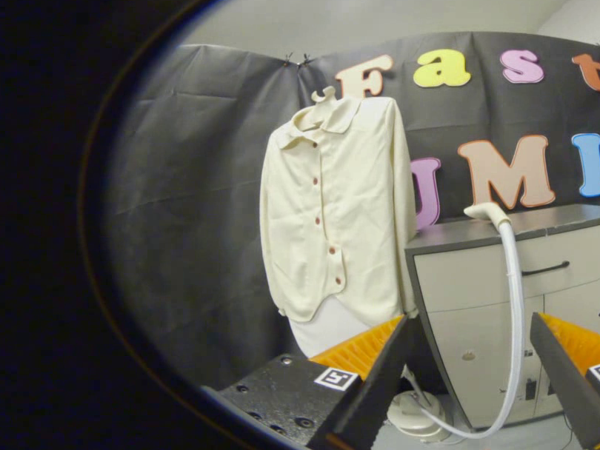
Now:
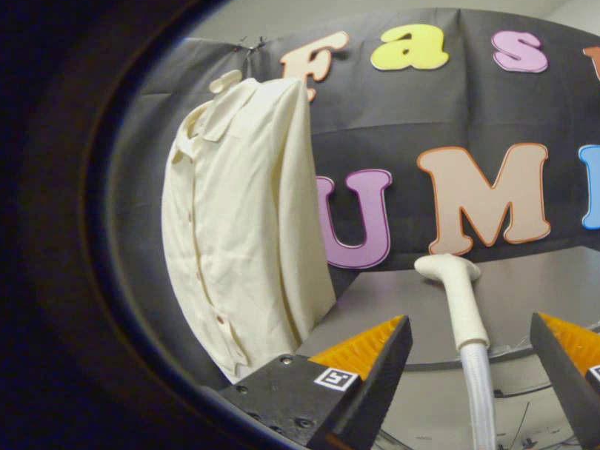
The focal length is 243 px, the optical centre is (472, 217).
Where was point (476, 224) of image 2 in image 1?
[500, 193]
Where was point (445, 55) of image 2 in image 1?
[468, 75]
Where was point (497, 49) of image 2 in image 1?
[505, 67]
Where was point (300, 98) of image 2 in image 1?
[397, 110]
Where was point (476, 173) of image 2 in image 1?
[498, 157]
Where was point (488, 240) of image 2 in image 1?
[510, 205]
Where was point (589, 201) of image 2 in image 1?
[583, 175]
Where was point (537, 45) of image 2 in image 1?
[535, 60]
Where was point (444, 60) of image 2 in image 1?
[467, 78]
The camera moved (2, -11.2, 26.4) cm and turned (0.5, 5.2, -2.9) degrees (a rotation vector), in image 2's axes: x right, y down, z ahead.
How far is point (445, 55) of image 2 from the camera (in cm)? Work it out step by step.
Match in image 1: (468, 75)
Lens distortion: too large to triangulate
Depth by eye ≈ 55.7 cm
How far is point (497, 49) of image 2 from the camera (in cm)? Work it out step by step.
Match in image 1: (505, 67)
Lens distortion: too large to triangulate
Depth by eye ≈ 58.1 cm
